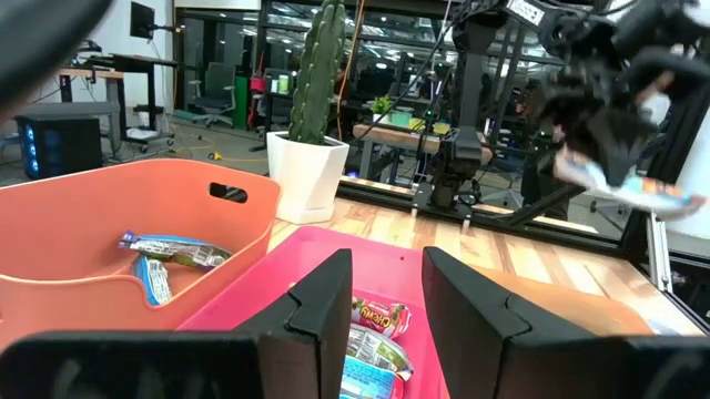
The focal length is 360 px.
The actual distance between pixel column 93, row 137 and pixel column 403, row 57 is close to 3052 mm.
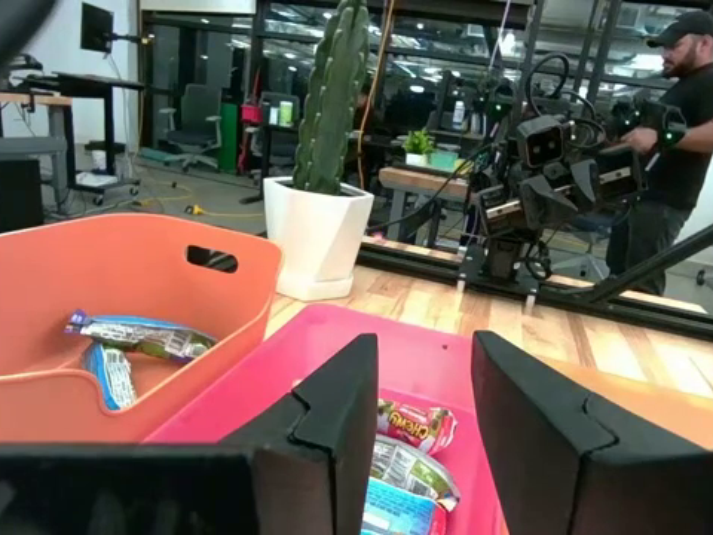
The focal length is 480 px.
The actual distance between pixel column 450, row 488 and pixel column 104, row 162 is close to 4550 mm.
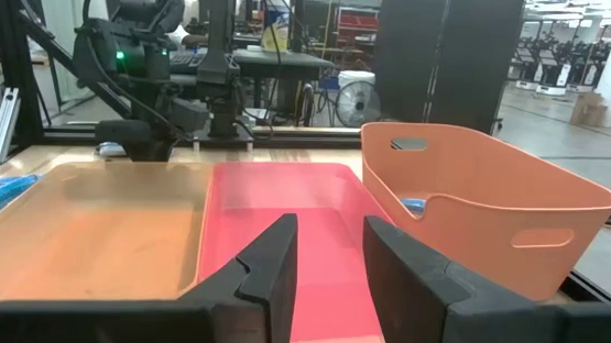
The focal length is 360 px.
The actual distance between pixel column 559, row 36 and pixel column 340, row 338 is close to 5329 mm.
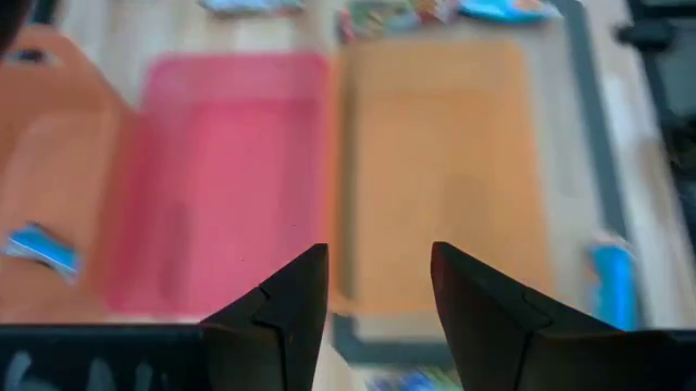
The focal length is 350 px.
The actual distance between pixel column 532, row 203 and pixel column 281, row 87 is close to 311 mm.
